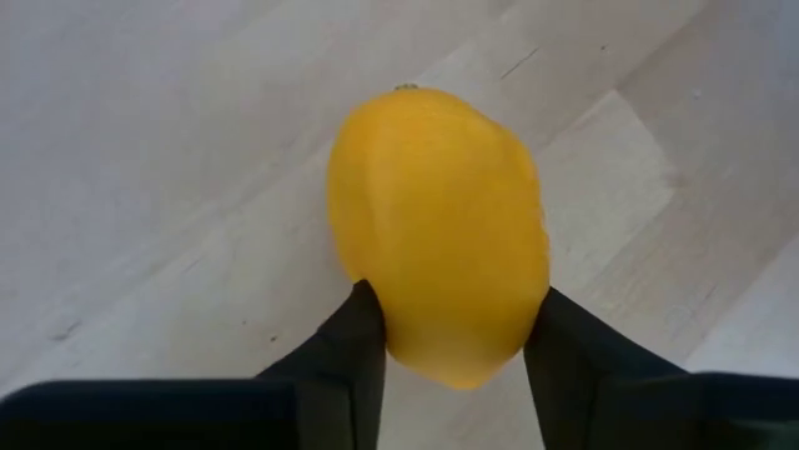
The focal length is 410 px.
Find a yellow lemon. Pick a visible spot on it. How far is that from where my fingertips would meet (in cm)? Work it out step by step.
Where the fingertips would meet: pixel (440, 300), depth ~ 11.0 cm
Yellow lemon: pixel (436, 233), depth ~ 9.2 cm
Forward = object depth - fingertip depth = 9.2 - 11.0 = -1.8 cm
Right of the fingertips ~ -0.3 cm
Down from the fingertips ~ -1.8 cm
Total distance = sqrt(forward**2 + right**2 + down**2) = sqrt((-1.8)**2 + (-0.3)**2 + (-1.8)**2) = 2.6 cm
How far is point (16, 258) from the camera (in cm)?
11.9
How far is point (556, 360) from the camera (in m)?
0.069
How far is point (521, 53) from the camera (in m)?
0.160
